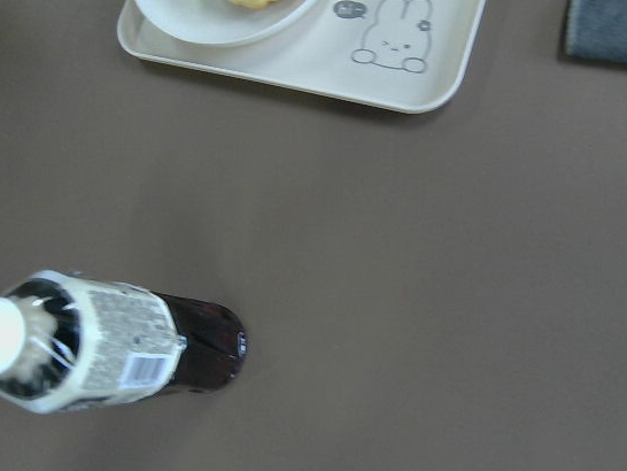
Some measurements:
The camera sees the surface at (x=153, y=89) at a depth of 18.3 inches.
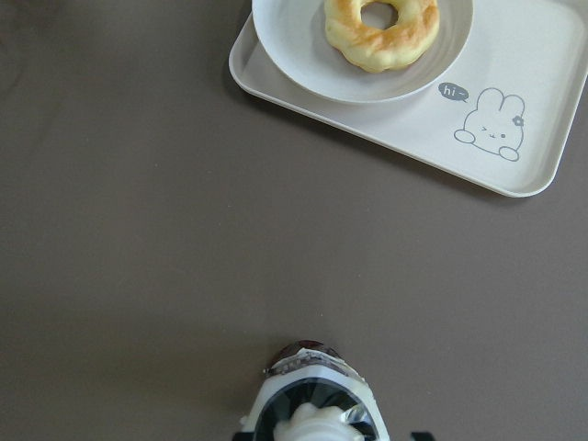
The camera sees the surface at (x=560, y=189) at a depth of 14.6 inches.
